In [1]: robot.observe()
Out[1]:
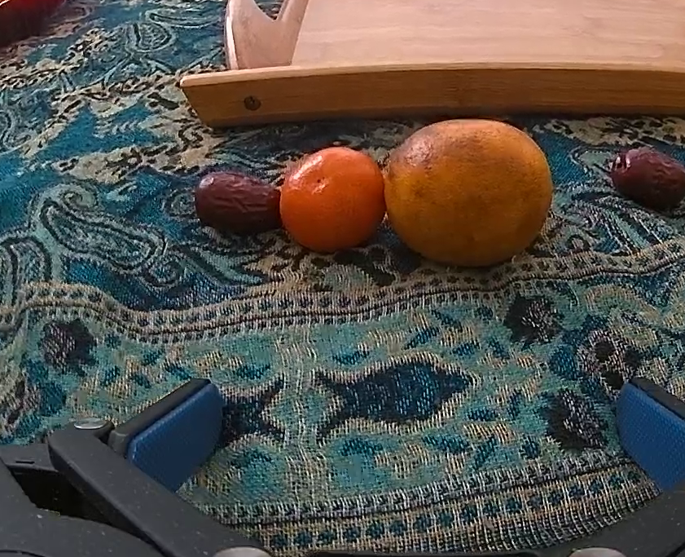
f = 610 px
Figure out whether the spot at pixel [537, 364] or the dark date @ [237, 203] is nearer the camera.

spot at pixel [537, 364]

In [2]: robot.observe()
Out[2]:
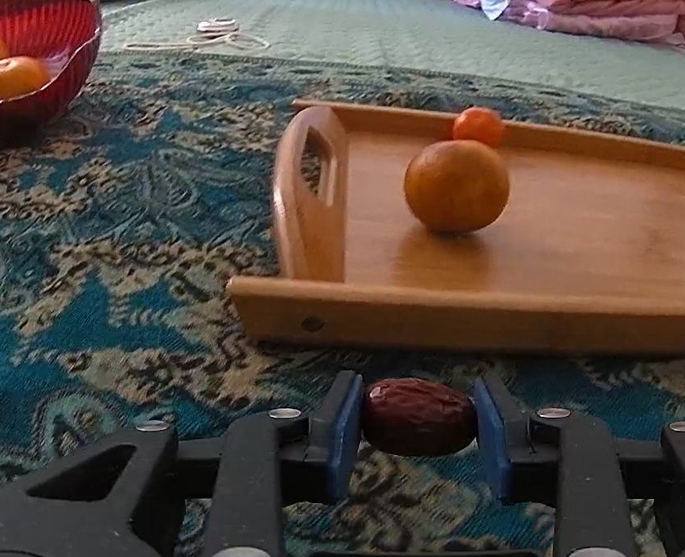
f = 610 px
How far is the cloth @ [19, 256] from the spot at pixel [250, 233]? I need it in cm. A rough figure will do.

12

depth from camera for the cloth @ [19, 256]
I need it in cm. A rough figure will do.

27

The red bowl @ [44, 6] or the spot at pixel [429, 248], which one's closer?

spot at pixel [429, 248]

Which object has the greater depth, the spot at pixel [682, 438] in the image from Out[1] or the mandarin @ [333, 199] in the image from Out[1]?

mandarin @ [333, 199] in the image from Out[1]

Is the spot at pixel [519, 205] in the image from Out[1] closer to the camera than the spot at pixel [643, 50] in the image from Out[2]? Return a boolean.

true

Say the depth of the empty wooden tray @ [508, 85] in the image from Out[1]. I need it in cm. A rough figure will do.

25

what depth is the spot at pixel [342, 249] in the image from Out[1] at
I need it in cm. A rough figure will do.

20

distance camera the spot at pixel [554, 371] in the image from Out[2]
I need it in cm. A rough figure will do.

23

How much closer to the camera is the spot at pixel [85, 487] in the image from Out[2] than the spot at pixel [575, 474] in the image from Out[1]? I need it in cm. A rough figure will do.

5

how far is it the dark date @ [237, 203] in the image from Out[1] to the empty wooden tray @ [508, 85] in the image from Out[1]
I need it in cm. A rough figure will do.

13

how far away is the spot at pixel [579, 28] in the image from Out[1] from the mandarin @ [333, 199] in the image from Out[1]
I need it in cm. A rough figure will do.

23

